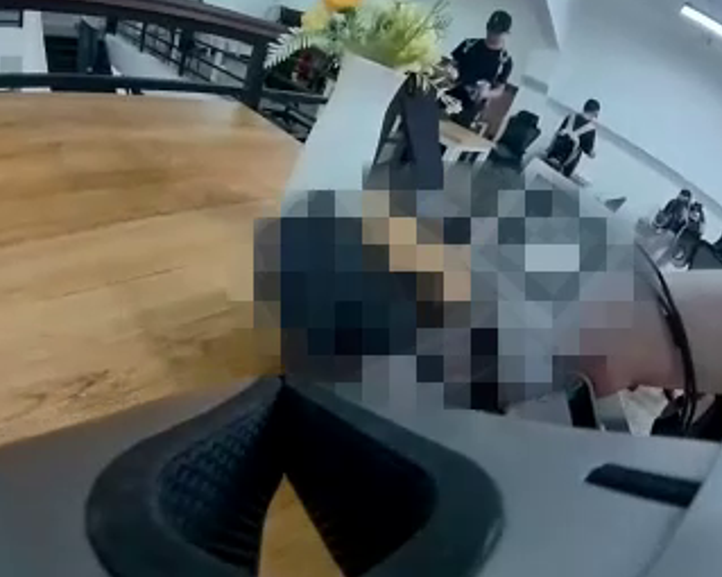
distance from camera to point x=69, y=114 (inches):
15.6
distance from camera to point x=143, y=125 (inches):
19.0
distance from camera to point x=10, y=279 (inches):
7.9
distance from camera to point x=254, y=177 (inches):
20.9
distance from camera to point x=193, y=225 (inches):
14.8
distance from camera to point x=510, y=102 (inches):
190.4
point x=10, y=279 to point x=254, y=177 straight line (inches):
15.9
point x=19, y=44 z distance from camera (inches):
83.8
